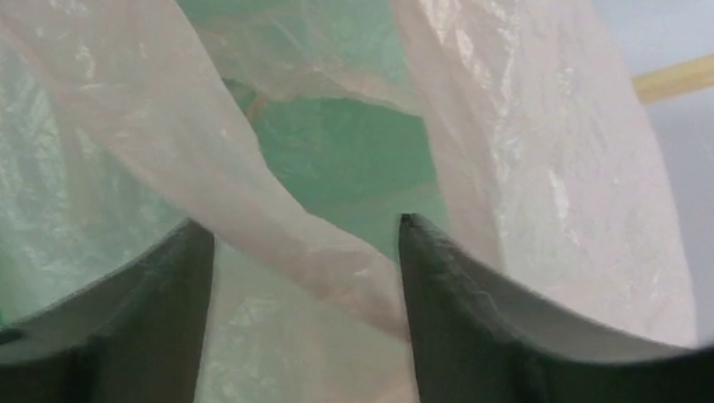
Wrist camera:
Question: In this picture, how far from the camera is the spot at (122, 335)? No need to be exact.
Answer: Approximately 76 millimeters.

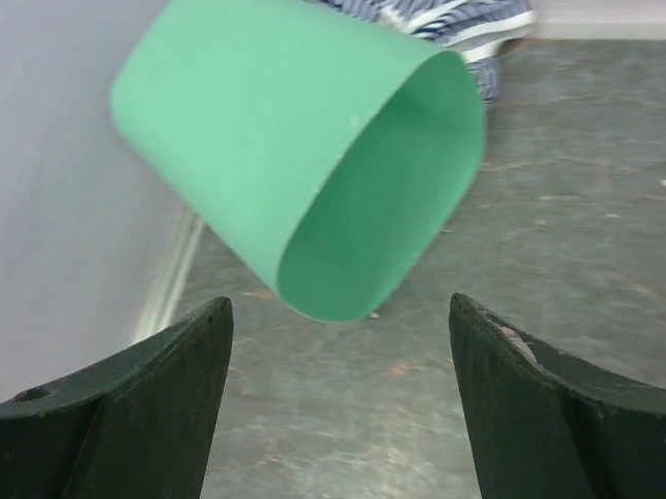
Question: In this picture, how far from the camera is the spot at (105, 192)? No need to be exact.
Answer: Approximately 500 millimeters.

